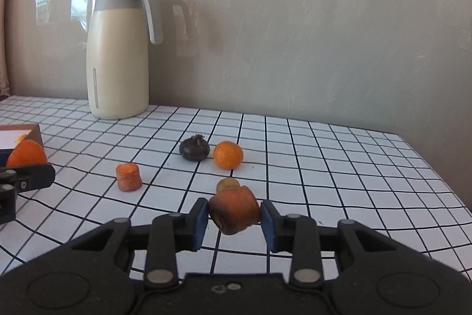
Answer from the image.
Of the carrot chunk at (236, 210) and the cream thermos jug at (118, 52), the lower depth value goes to the carrot chunk.
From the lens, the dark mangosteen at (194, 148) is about 34cm away.
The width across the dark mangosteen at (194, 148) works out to 4cm.
